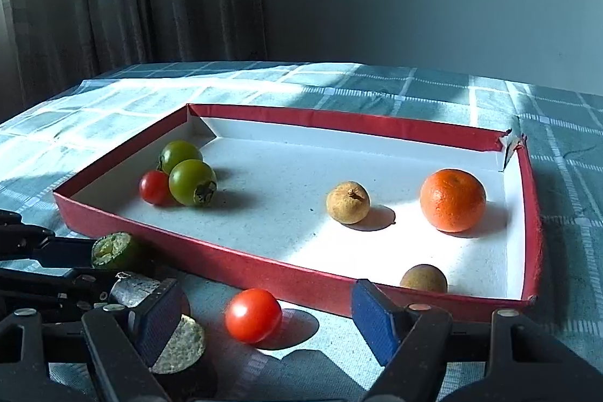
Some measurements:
Q1. Would you mind estimating how wide the tan round fruit @ x=348, y=202 is?
[1] 81 millimetres
[2] 28 millimetres
[3] 17 millimetres
[4] 48 millimetres
A1. 2

Q2. What depth does the camera see the red-rimmed white tray at?
[1] 159 millimetres
[2] 268 millimetres
A2. 2

